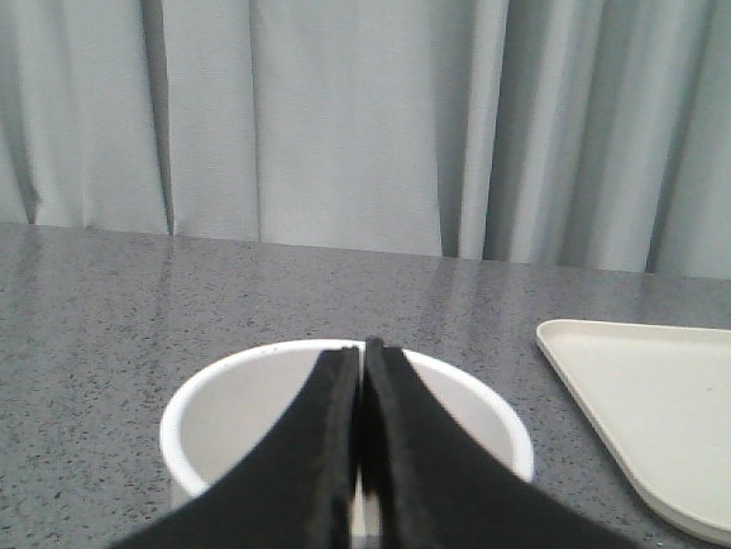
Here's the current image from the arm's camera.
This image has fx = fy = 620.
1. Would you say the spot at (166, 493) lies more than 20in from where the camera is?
No.
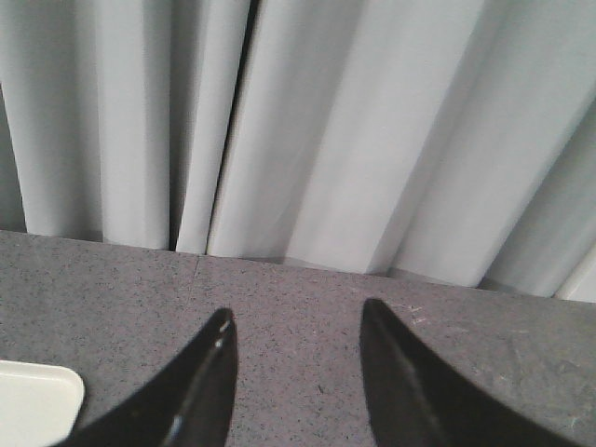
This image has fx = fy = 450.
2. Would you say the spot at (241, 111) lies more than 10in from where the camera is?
Yes.
